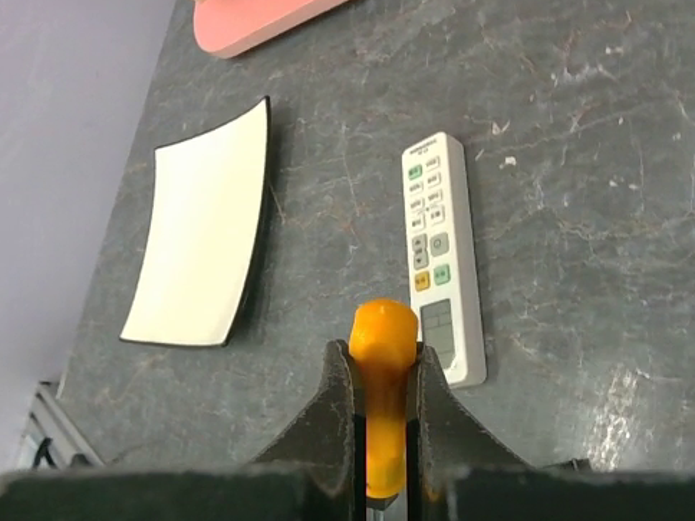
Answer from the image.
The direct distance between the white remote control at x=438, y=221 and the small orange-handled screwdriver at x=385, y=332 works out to 0.201 m.
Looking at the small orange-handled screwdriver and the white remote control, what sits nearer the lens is the small orange-handled screwdriver.
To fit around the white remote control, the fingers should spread 0.038 m.
